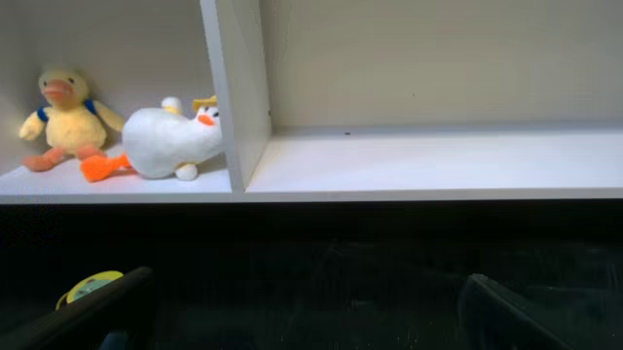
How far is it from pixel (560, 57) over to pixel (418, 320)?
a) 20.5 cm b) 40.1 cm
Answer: b
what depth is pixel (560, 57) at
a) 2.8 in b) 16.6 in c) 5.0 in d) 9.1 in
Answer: b
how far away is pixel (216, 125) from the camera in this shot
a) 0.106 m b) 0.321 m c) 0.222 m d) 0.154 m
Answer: b
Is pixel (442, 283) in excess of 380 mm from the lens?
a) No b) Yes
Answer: a
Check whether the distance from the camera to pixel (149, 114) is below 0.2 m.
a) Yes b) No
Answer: b
